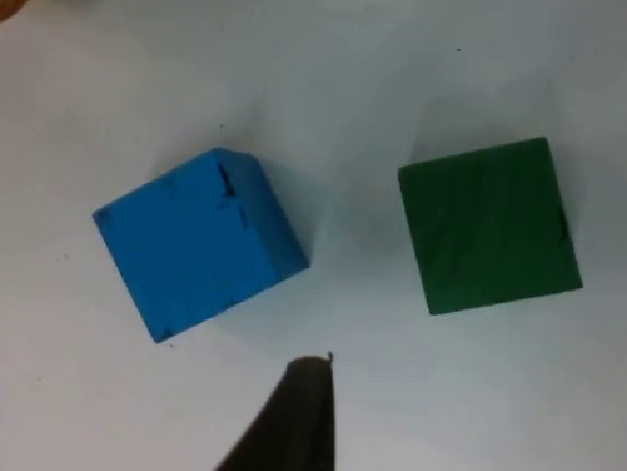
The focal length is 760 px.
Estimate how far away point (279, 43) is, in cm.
30.1
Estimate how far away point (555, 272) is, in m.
0.236
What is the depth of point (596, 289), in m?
0.284
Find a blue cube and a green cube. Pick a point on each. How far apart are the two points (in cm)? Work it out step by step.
Blue cube: at (200, 244), depth ≈ 25.3 cm
Green cube: at (489, 226), depth ≈ 23.9 cm
Offset across the image ≈ 9.4 cm
Depth offset = 25.3 − 23.9 = 1.4 cm
Total distance = √(offset across the image² + depth offset²) = √(9.4² + 1.4²) = 9.5 cm
